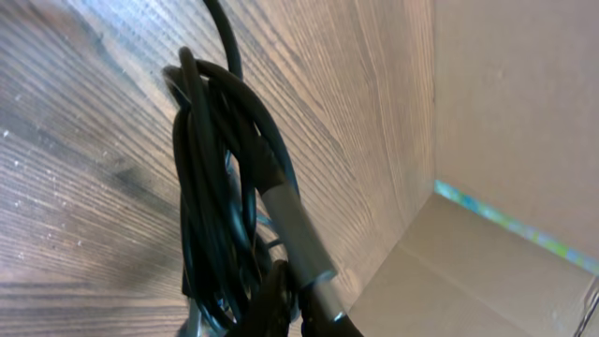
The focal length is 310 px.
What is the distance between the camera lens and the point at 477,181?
0.771 metres

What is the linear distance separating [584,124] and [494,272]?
19.56 inches

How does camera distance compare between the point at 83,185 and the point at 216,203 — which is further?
the point at 83,185

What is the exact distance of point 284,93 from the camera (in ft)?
1.044

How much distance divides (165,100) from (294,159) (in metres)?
0.181

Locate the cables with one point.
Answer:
[220, 178]

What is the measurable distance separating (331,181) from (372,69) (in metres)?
0.173

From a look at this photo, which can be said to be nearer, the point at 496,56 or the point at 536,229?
the point at 496,56

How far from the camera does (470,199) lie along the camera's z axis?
0.874 meters

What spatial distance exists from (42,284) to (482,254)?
0.936 metres

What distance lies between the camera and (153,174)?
0.833 ft

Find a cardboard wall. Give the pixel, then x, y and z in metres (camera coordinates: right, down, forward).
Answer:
(506, 94), at (0.344, -0.125, 0.503)

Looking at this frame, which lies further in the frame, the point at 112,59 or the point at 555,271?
the point at 555,271

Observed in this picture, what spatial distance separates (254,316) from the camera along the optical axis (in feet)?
0.200

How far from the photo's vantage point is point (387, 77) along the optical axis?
0.452 m

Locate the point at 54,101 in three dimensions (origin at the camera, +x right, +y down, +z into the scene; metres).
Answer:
(-0.151, -0.041, 0.185)

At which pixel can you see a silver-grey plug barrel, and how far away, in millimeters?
(299, 233), 83 millimeters

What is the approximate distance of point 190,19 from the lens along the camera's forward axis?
219mm

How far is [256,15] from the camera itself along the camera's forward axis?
10.07 inches

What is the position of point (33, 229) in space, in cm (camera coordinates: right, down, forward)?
(-18.4, 4.2, 20.7)
